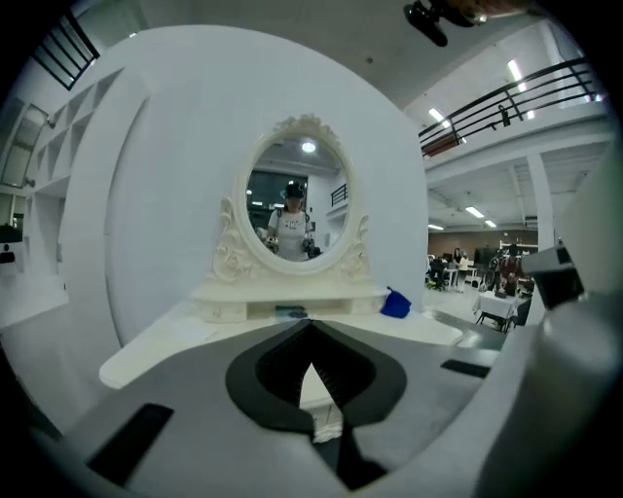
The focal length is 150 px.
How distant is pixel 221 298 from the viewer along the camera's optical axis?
0.40 m

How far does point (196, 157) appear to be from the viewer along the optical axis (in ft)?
1.54

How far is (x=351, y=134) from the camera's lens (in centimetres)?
64.1

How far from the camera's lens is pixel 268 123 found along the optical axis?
532mm

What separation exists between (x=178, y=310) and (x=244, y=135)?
0.75m

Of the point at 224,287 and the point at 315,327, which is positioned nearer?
the point at 315,327

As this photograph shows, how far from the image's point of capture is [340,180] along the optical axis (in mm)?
643

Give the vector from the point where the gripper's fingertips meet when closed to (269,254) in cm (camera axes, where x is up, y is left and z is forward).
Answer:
(3.3, 16.7, 43.9)

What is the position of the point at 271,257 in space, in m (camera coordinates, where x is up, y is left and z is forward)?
(-0.032, 0.152, 0.551)

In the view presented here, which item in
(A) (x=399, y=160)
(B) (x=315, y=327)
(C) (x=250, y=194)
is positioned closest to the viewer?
(B) (x=315, y=327)

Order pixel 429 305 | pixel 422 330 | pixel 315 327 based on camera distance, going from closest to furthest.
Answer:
pixel 315 327 < pixel 422 330 < pixel 429 305

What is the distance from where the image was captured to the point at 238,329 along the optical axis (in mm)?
386

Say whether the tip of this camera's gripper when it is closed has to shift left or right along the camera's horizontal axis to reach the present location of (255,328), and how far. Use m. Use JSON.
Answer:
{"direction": "left", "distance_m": 0.179}

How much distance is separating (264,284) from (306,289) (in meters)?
0.16

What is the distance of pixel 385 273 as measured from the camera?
2.380 ft

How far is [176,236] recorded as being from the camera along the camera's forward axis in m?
0.47

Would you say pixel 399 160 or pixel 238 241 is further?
pixel 399 160

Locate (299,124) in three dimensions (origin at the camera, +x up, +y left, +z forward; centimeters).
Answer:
(54.5, 5.1, 53.2)

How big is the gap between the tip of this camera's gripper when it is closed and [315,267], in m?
0.49

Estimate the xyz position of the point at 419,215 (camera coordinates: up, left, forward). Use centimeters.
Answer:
(21.9, -70.6, 82.4)

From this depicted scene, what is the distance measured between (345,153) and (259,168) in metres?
0.39

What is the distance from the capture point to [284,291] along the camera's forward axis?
0.51 meters

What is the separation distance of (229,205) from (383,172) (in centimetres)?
77.5

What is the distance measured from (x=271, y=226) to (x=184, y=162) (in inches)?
18.96

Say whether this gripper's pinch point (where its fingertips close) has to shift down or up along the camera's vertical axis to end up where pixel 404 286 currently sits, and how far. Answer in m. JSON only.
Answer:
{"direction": "down", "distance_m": 0.173}

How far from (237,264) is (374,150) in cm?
88.5

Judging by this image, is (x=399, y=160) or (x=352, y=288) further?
(x=399, y=160)
